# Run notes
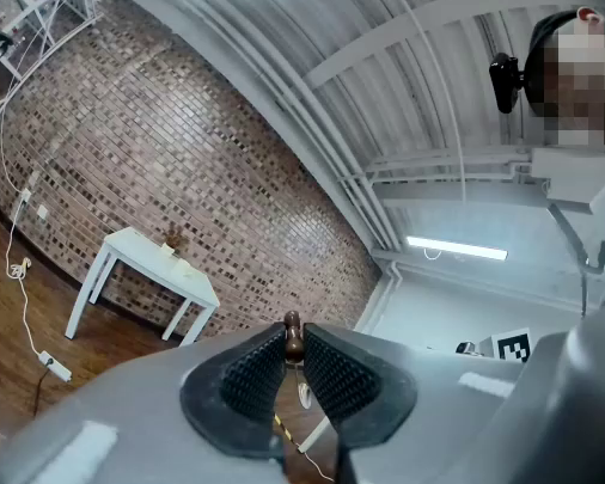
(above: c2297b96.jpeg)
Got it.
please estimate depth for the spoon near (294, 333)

4.2 in

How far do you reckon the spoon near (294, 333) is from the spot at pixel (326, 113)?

74.8 in

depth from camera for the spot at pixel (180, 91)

44.0 in

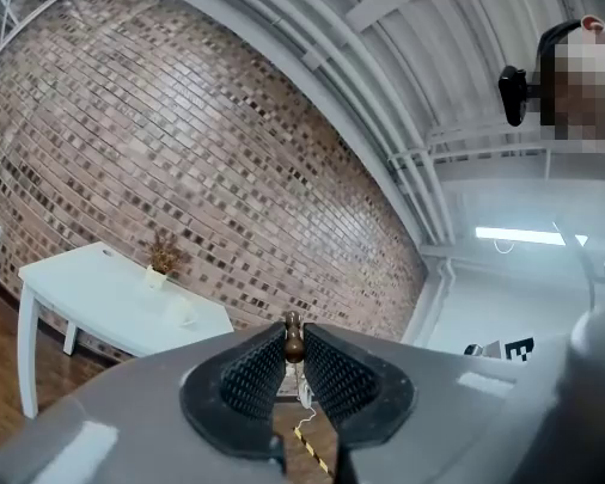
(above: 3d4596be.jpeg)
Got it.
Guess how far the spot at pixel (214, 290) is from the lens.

39.4 in

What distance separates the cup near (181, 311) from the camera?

22.5 in

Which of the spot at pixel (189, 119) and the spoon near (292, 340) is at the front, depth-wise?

the spoon near (292, 340)

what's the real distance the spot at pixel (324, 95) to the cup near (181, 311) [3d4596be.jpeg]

71.2 in

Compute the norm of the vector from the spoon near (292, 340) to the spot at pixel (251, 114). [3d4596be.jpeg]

51.2 in

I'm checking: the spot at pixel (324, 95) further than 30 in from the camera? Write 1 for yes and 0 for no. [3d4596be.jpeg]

1

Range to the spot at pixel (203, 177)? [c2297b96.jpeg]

55.9 in

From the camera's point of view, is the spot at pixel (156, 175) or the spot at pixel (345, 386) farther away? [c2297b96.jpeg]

the spot at pixel (156, 175)

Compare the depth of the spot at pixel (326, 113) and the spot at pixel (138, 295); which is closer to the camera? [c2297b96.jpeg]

the spot at pixel (138, 295)

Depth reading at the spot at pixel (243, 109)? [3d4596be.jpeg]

37.8 in

